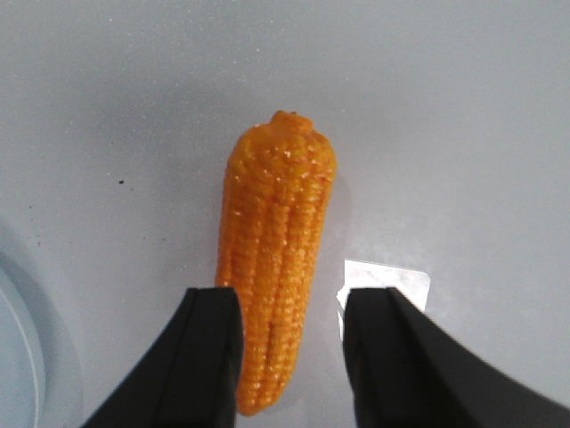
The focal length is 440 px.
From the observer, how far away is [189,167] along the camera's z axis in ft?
0.713

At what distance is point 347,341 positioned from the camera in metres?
0.112

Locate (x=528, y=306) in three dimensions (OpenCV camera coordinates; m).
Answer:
(0.121, 0.050, 0.218)

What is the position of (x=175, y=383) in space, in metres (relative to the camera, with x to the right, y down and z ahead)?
(-0.019, 0.033, 0.080)

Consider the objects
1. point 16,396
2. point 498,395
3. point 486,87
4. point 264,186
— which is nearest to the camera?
point 498,395

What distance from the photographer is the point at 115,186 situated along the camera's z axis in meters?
0.221

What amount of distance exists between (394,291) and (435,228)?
114 mm

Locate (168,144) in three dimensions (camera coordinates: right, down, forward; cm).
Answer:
(-5.6, -2.9, 21.6)

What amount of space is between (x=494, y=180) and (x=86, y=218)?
0.201 meters

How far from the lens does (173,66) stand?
21.2 cm

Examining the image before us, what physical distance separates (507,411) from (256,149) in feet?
0.412

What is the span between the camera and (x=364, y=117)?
21.0 cm

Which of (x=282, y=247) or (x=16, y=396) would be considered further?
(x=16, y=396)

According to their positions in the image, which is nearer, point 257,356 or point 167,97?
point 257,356

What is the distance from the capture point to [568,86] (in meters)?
0.204

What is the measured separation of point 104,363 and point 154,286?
50 millimetres

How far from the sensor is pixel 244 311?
181mm

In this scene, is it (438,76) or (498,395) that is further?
(438,76)

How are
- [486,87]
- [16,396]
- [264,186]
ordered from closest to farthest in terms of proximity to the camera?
[264,186] < [486,87] < [16,396]

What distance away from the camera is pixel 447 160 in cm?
21.1

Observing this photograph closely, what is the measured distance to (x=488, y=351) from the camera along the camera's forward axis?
221 millimetres

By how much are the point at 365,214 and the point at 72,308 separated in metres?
0.158

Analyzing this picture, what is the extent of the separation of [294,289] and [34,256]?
14.0 centimetres
